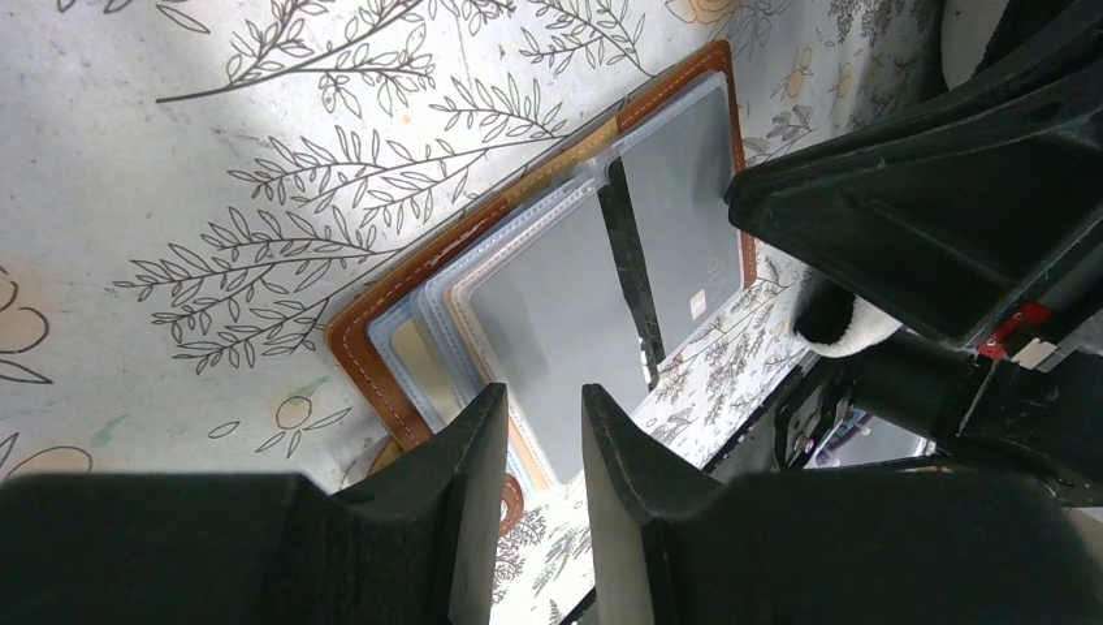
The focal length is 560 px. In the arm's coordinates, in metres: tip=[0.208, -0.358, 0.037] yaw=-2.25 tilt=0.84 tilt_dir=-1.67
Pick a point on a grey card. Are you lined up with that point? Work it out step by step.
Grey card: at (549, 309)
Where the gripper would land if it went straight down: (508, 366)
Error right in the picture: about 0.015 m
Error up in the picture: about 0.013 m
Picture right, in the arm's axes = (cos(yaw), sin(yaw)) = (cos(-2.25), sin(-2.25)) = (-0.628, -0.778)
Picture up, in the arm's axes = (-sin(yaw), cos(yaw)) = (0.778, -0.628)
Move = error right * picture right + error up * picture up = 0.015 * (-0.628, -0.778) + 0.013 * (0.778, -0.628) = (0.001, -0.020) m
New position = tip + move = (0.208, -0.358) + (0.001, -0.020) = (0.209, -0.378) m
Distance to move = sqrt(0.001^2 + (-0.020)^2) = 0.02002 m
Lined up (within 0.02 m)? 0.02002 >= 0.02, so no
